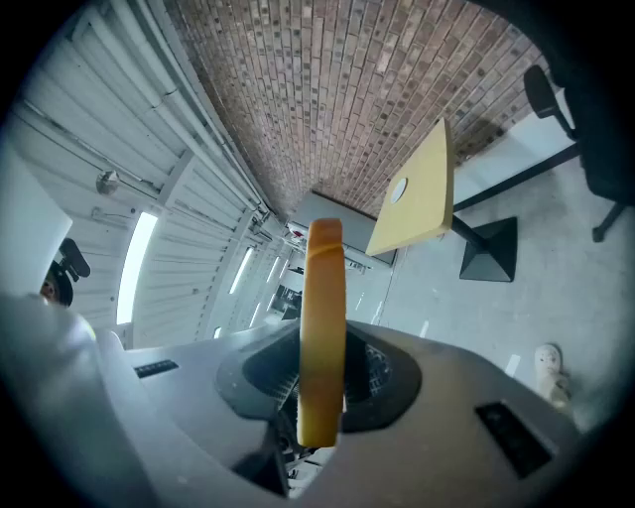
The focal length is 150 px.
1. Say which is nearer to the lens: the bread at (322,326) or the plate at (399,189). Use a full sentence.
In the comparison between the bread at (322,326) and the plate at (399,189), the closer to the camera is the bread.
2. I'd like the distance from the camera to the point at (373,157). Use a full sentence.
The point at (373,157) is at a depth of 109.4 cm.
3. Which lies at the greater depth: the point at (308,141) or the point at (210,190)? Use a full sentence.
Between the point at (308,141) and the point at (210,190), the object deeper in the scene is the point at (210,190).
